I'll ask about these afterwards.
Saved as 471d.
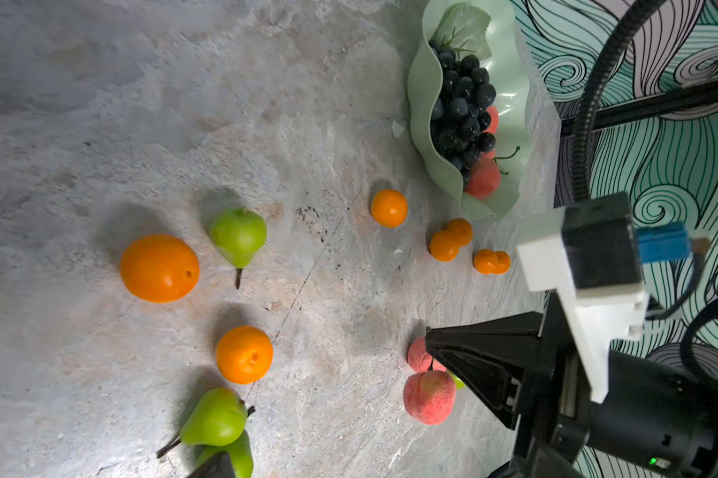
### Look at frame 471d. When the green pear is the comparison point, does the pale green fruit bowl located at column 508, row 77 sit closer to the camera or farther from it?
Farther

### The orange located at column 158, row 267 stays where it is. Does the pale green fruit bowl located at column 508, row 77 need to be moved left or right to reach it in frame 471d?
Left

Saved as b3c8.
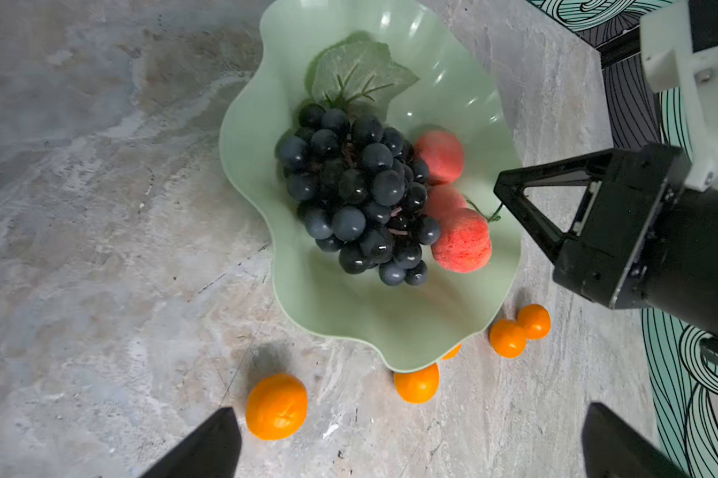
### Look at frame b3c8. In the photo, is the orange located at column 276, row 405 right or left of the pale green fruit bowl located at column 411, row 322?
Left

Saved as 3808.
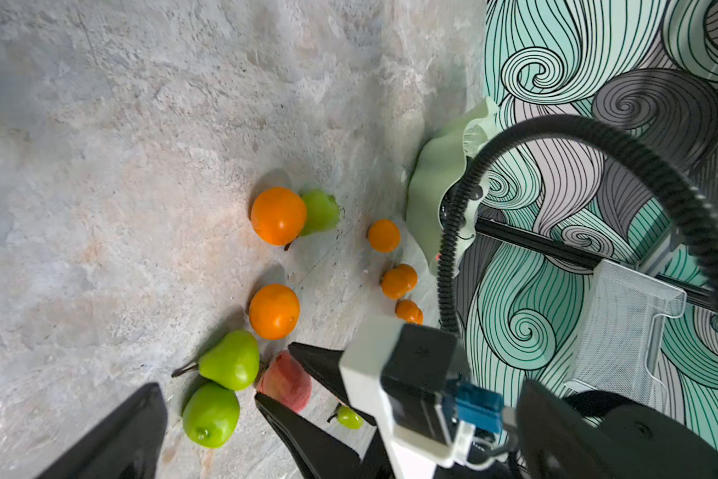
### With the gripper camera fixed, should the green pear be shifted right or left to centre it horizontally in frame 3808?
Right

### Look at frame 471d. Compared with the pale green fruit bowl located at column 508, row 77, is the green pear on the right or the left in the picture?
Left

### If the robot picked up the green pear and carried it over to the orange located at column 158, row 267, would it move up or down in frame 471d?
Up

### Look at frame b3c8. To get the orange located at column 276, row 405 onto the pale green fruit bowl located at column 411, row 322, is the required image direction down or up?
Up

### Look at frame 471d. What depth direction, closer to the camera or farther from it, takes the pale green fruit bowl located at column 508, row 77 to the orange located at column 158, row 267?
Closer

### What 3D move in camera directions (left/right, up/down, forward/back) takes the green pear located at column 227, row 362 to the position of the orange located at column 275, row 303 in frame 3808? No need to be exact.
23mm right, 25mm up, 23mm forward

